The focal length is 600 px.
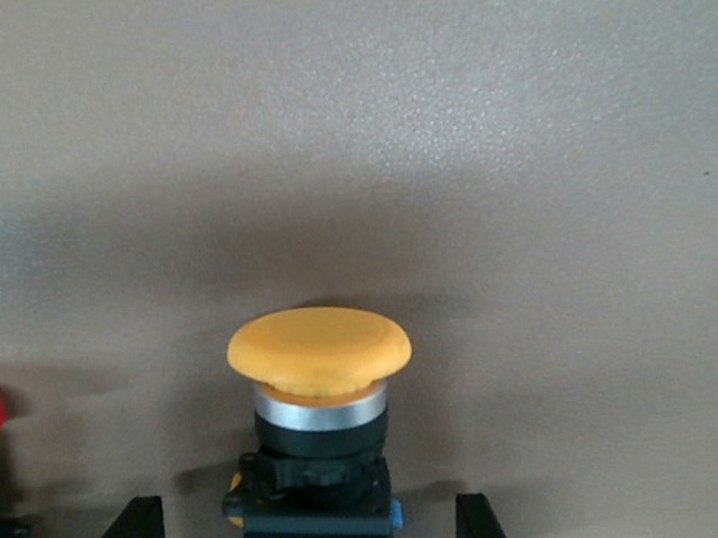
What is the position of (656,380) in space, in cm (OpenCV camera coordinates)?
(7.6, 2.8, 15.3)

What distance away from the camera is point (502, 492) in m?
0.157

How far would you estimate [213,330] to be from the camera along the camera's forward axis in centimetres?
14.9

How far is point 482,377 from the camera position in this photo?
152 millimetres

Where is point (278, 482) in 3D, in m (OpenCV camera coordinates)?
(-0.017, 0.047, 0.129)

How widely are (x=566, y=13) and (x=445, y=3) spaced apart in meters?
0.028

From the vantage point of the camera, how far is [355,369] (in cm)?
12.6

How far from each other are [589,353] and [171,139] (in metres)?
0.115

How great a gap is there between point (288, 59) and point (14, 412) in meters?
0.112

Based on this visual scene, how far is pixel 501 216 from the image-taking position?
0.480 feet

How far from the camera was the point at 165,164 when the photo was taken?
0.143 meters

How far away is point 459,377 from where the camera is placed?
0.152 m

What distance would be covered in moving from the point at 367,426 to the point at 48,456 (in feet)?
0.286

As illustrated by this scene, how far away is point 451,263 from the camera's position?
5.82 inches

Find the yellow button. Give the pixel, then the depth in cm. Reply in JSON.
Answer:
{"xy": [316, 450], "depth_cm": 12.8}
